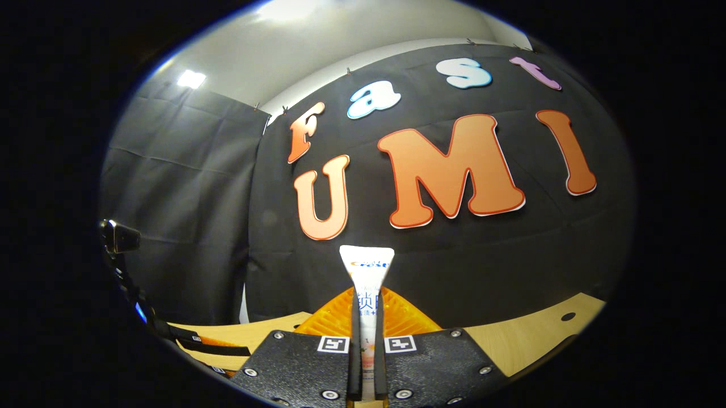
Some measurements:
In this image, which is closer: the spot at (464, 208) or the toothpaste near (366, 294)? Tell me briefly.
I'd say the toothpaste near (366, 294).
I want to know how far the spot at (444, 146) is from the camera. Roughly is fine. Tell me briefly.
Maybe 41 centimeters.
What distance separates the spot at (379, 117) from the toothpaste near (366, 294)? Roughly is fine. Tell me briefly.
Estimated: 60 centimeters.
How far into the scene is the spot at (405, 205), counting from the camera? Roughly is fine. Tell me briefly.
It's about 46 centimeters away.
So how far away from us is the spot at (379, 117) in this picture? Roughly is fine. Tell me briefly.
Its depth is about 54 centimeters.
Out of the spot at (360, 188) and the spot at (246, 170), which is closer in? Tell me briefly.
The spot at (360, 188), I think.
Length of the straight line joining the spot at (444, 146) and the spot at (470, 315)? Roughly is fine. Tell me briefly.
About 51 centimeters.
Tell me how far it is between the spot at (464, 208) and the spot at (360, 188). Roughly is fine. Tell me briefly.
Close to 31 centimeters.
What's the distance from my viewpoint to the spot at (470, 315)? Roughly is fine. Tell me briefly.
It's about 34 centimeters away.
